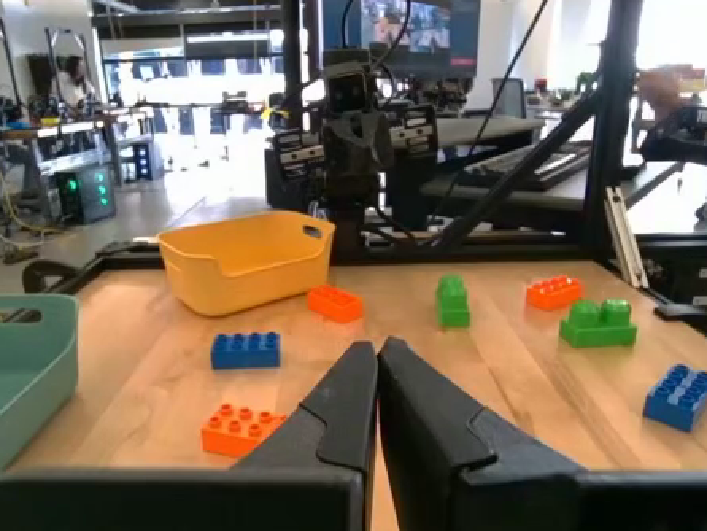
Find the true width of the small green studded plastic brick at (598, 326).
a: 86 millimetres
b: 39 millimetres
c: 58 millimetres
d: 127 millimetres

b

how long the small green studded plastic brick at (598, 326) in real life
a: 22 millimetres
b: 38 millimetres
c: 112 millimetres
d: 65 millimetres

d

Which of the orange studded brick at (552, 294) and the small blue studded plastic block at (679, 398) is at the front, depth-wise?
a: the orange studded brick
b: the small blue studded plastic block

b

